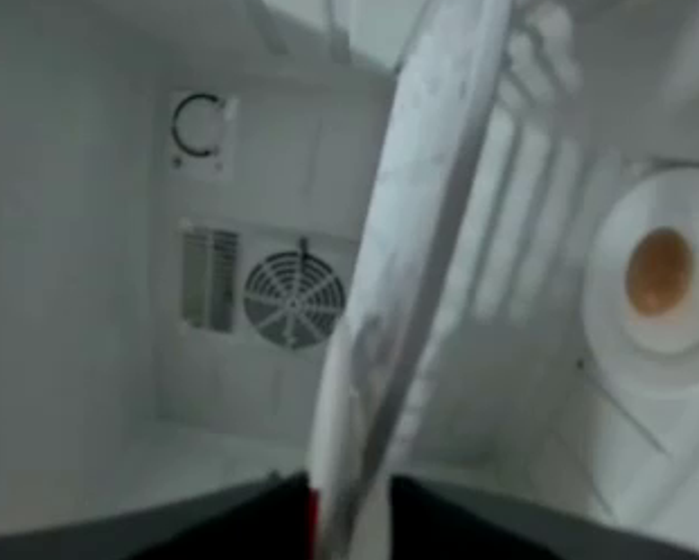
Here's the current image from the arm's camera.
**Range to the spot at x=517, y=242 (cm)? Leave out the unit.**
26.1

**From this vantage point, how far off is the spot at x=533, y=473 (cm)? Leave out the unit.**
26.4

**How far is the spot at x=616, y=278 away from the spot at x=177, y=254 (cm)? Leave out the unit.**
33.2

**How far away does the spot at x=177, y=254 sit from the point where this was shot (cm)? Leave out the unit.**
25.4

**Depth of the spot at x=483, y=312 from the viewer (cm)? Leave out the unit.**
27.8

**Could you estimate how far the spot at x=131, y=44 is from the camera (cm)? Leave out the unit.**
16.4

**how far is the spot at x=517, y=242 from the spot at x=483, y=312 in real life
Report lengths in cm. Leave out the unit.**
6.4

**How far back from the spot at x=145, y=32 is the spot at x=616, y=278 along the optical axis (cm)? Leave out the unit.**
5.4

